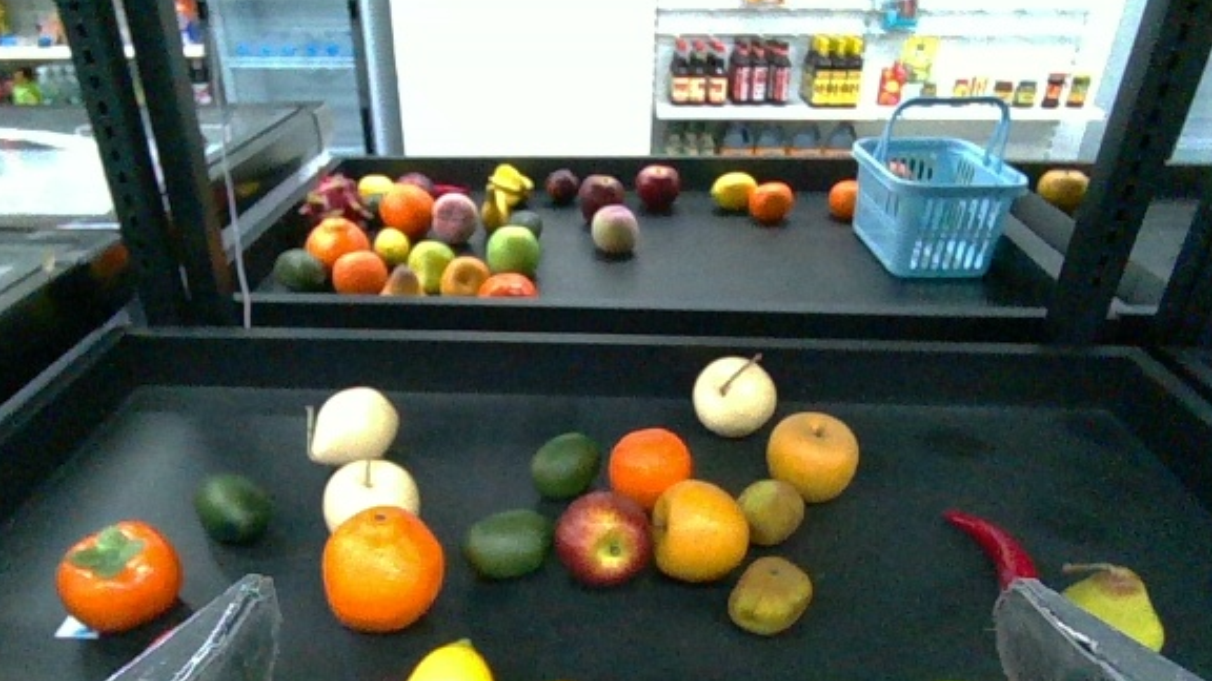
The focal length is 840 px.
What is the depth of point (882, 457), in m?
0.868
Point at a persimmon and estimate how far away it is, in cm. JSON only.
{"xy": [116, 570], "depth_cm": 62.9}
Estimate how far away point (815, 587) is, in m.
0.702
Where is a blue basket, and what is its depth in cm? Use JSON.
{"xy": [937, 200], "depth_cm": 132.1}
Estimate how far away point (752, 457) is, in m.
0.878
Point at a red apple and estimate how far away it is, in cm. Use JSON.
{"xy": [604, 534], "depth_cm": 67.8}
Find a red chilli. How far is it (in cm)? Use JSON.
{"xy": [994, 545], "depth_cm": 72.2}
